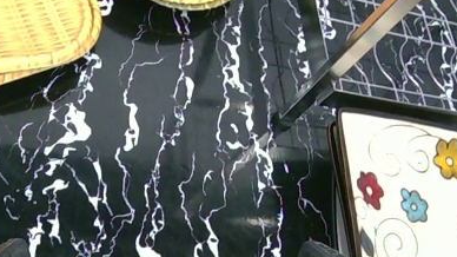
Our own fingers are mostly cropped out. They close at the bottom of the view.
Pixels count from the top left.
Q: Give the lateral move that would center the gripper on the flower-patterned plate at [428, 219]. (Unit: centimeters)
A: right 25.4 cm
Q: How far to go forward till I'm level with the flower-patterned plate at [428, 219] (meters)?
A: 0.197 m
